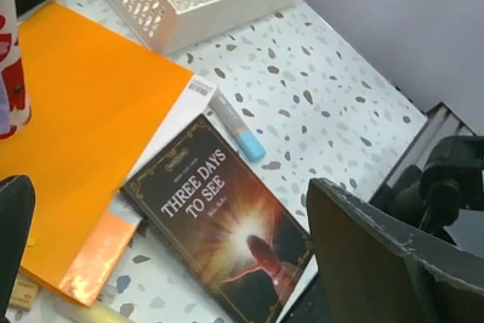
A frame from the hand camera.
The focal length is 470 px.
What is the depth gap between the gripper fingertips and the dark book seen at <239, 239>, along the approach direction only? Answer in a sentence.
Measured along the approach axis, the fingertips are short of the dark book seen at <239, 239> by 15 centimeters.
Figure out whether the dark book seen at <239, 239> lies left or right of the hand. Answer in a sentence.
The dark book seen at <239, 239> is positioned to the gripper's right.
